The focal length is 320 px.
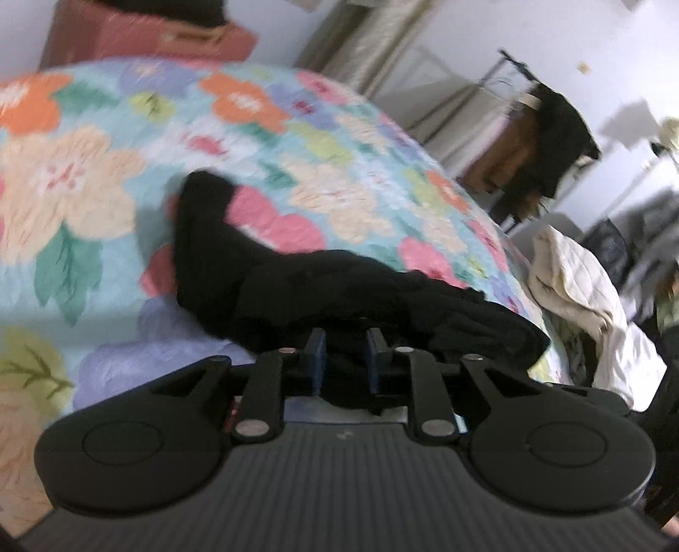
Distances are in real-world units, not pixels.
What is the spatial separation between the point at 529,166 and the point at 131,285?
4.261 ft

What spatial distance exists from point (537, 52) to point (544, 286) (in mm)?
1193

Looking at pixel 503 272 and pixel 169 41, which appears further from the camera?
pixel 503 272

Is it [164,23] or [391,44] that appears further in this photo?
[391,44]

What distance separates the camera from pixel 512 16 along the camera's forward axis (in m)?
1.011

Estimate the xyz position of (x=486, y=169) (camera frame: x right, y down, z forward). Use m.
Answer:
(0.565, -0.369, 1.129)

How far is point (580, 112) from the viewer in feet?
3.573

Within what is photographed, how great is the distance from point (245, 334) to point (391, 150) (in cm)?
62.4

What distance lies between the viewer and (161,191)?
0.236 m

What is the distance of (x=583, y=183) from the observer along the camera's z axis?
1229 mm

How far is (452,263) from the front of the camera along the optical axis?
508 mm

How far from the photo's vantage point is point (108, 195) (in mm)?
199

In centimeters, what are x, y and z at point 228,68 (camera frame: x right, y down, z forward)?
(-20.8, -35.1, 47.0)

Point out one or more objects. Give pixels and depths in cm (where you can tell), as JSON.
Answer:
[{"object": "white quilted cloth", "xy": [582, 289], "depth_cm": 64.5}, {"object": "floral bedspread", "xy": [106, 170], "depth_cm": 20.9}, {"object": "black garment", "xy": [323, 280]}]

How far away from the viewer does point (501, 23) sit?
41.29 inches

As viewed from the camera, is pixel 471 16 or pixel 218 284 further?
pixel 471 16

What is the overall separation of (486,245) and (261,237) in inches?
22.63

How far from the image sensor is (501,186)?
44.86 inches
